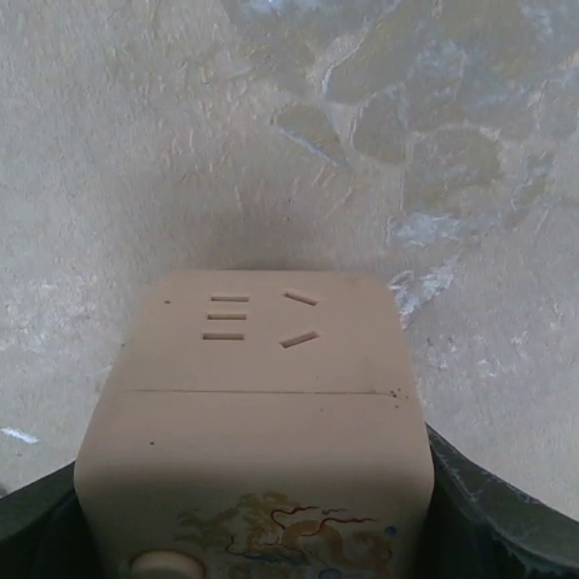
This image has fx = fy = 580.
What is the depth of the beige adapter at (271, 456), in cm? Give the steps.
Actual size ~ 5.4 cm
Edge pixels: (78, 456), (430, 456)
Size in the image = 430 - 78 = 352 px
Distance from the camera = focal length * actual size / size in the image = 580 * 5.4 / 352 = 8.9 cm
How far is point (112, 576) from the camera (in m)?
0.098
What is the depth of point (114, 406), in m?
0.093
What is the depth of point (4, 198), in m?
0.146
